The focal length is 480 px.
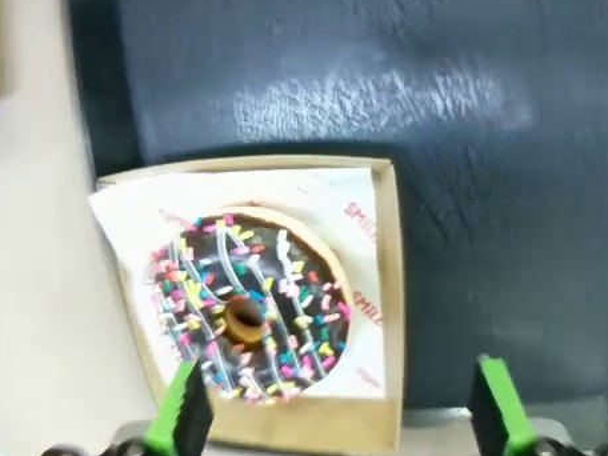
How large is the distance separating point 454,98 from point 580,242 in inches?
3.49

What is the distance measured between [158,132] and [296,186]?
83 millimetres

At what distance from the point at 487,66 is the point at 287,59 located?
0.280 feet

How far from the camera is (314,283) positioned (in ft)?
0.638

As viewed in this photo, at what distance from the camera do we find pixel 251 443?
23.6cm

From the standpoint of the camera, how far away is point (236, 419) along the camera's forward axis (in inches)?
9.38

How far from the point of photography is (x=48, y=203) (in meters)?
0.259

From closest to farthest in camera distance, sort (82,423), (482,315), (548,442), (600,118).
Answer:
(548,442)
(600,118)
(482,315)
(82,423)

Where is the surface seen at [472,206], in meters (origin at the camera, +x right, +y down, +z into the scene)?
(0.074, -0.010, 0.204)

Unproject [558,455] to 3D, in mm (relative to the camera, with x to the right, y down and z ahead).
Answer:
(51, 46, 81)

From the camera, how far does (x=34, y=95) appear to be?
0.240 m

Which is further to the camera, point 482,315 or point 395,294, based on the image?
point 482,315

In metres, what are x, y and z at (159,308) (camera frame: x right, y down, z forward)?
(-0.067, 0.037, 0.214)

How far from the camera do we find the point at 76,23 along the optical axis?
19.7 cm

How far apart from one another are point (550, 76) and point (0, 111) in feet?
0.973

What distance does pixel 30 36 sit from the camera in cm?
23.0

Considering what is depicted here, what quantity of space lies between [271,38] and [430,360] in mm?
173

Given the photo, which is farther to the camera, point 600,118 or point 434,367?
point 434,367

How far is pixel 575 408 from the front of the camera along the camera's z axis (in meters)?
0.220

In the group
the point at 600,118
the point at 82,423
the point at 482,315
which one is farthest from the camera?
the point at 82,423

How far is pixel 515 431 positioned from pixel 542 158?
0.137 metres

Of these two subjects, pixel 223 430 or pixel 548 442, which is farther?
pixel 223 430

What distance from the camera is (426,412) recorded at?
243 mm
